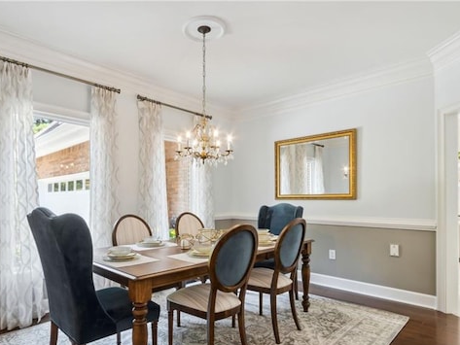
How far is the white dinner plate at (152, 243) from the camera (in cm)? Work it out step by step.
Endpoints: (137, 243), (164, 243)
Actual size ≈ 24.6 cm
Apparent size = 164 − 137 = 27 px
Focal length ≈ 300 px
Distance from the camera = focal length × actual size / apparent size = 300 × 24.6 / 27 = 273.3 cm
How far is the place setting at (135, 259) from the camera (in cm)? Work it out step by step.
Endpoints: (106, 264), (156, 258)
Actual size ≈ 34.7 cm
Apparent size = √((156 − 106)² + (264 − 258)²) = 50 px
Distance from the camera = focal length × actual size / apparent size = 300 × 34.7 / 50 = 208.2 cm
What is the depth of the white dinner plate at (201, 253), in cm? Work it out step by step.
Endpoints: (188, 253), (210, 254)
Actual size ≈ 16.4 cm
Apparent size = √((210 − 188)² + (254 − 253)²) = 22 px
Distance from the camera = focal length × actual size / apparent size = 300 × 16.4 / 22 = 223.6 cm
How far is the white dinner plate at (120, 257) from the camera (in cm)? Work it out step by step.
Endpoints: (103, 258), (137, 255)
Actual size ≈ 23.1 cm
Apparent size = √((137 − 103)² + (258 − 255)²) = 34 px
Distance from the camera = focal length × actual size / apparent size = 300 × 23.1 / 34 = 203.8 cm
